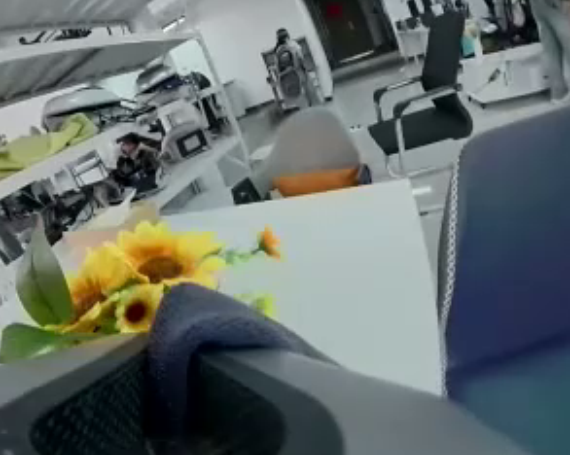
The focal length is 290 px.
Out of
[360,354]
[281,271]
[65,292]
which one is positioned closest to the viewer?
[65,292]

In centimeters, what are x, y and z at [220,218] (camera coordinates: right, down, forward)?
(-12.8, -1.7, 59.8)

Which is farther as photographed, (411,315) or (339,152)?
(339,152)

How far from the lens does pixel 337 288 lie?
0.359 m

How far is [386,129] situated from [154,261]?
1809 millimetres

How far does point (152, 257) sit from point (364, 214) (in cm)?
34.2

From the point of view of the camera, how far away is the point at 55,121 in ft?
2.985

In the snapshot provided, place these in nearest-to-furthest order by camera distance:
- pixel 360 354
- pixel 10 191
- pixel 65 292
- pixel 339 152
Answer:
pixel 65 292 → pixel 360 354 → pixel 10 191 → pixel 339 152

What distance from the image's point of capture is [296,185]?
1193mm

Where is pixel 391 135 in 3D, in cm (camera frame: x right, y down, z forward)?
(61.2, -49.0, 166.9)

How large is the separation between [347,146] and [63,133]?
3.470 ft

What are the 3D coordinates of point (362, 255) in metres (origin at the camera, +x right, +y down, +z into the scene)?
(0.098, 0.035, 0.394)

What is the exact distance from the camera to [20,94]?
100.2 cm

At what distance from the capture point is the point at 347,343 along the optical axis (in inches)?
11.50

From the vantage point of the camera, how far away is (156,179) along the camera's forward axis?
126.6 centimetres

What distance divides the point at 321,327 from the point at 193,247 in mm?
175

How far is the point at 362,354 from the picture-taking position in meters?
0.276

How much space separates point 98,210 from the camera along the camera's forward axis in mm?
1031

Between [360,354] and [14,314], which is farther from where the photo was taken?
[14,314]

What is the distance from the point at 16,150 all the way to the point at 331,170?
47.73 inches

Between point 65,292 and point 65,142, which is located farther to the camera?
point 65,142

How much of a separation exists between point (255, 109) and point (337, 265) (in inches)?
228.99

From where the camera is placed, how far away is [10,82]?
2.610 ft
